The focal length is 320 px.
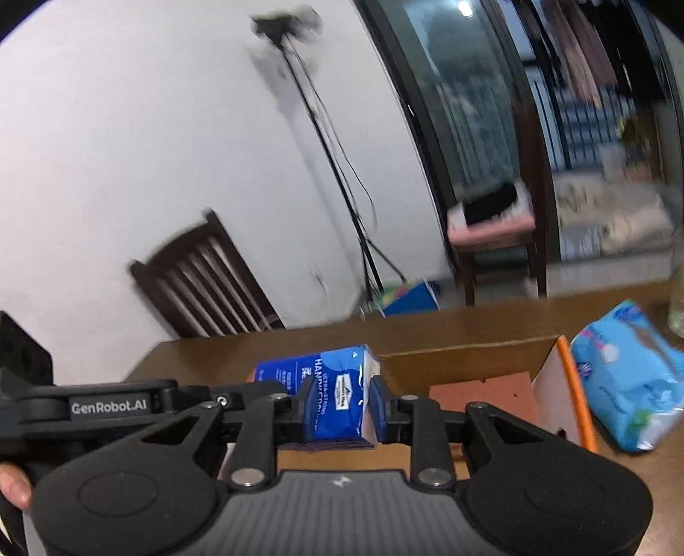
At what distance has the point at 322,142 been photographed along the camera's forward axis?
1.359 meters

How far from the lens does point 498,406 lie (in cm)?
24.7

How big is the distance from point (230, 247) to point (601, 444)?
1111 millimetres

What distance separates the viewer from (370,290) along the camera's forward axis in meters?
1.825

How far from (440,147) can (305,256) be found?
3.004 ft

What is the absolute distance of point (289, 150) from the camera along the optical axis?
4.987 feet

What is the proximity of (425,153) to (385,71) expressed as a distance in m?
0.487

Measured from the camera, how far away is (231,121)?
1149mm

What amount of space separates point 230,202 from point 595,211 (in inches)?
97.18

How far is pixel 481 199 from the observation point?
1310 mm

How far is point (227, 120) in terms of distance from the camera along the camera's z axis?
1122 millimetres

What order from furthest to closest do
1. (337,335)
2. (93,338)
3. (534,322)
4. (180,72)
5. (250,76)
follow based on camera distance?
(250,76)
(180,72)
(93,338)
(337,335)
(534,322)

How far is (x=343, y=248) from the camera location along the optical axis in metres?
1.890

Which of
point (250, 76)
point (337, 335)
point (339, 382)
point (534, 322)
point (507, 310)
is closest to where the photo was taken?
point (339, 382)

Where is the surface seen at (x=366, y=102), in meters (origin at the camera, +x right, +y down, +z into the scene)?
(0.115, -1.022, 1.335)

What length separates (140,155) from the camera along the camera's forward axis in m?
0.769

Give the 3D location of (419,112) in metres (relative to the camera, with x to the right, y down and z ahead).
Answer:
(0.386, -0.994, 1.360)

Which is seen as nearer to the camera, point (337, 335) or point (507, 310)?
point (507, 310)

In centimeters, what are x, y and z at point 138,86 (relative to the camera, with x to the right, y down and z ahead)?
(-70.3, -76.4, 71.7)

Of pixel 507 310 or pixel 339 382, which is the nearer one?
pixel 339 382

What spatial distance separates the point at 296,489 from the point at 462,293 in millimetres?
1738

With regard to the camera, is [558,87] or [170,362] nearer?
[170,362]

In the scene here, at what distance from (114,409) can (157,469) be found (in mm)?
90
